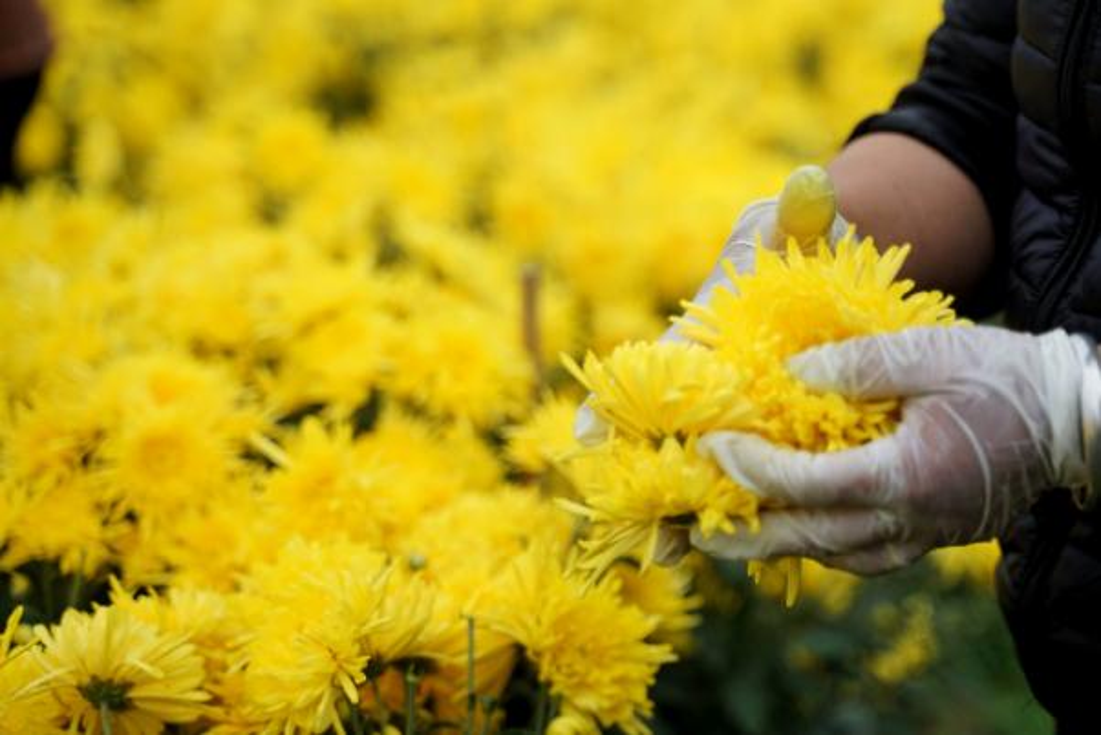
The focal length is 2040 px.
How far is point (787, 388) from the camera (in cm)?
85.9
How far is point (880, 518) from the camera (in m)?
0.837
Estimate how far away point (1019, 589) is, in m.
1.040
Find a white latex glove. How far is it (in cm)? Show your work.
Pixel: (929, 456)
Edges: (692, 540), (1094, 368)
Span in the image = √((1094 − 692)² + (540 − 368)²) = 437 px
Real span ≈ 18.0 cm
Depth = focal length × real span / span in the image = 2040 × 18.0 / 437 = 84.0 cm
